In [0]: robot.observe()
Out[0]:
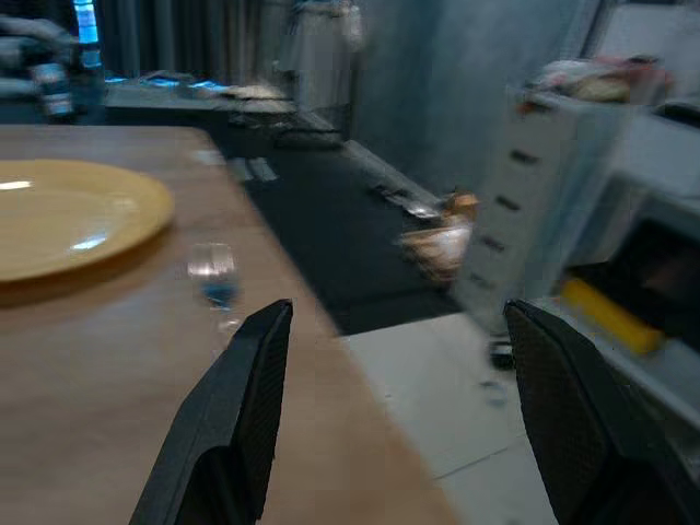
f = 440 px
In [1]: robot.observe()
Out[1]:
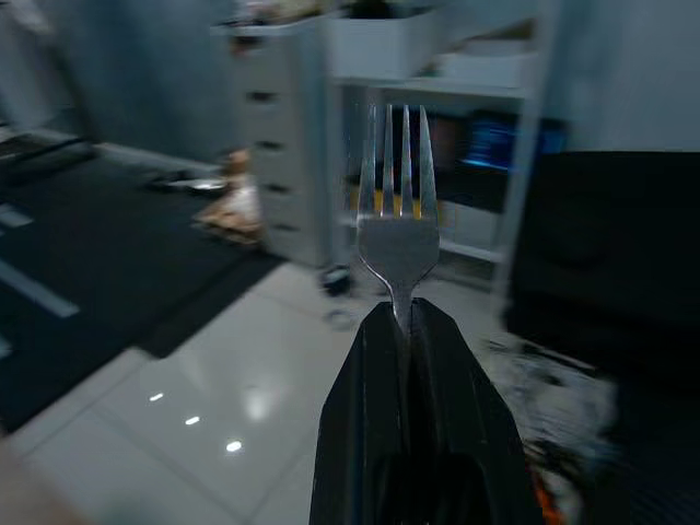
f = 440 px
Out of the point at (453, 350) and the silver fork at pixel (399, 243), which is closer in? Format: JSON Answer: {"estimate": "point at (453, 350)"}
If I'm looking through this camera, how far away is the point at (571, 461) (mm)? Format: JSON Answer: {"estimate_mm": 861}
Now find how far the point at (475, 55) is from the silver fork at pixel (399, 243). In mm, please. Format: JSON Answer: {"estimate_mm": 976}
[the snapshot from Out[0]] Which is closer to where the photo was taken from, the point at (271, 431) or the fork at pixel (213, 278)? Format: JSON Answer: {"estimate": "point at (271, 431)"}
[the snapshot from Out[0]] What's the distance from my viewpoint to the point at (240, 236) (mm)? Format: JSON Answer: {"estimate_mm": 336}
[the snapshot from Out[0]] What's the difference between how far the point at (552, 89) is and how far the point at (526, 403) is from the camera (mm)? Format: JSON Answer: {"estimate_mm": 1056}
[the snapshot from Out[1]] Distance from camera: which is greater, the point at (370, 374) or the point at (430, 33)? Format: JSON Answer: {"estimate": "point at (430, 33)"}
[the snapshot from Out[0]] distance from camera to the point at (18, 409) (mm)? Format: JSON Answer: {"estimate_mm": 183}
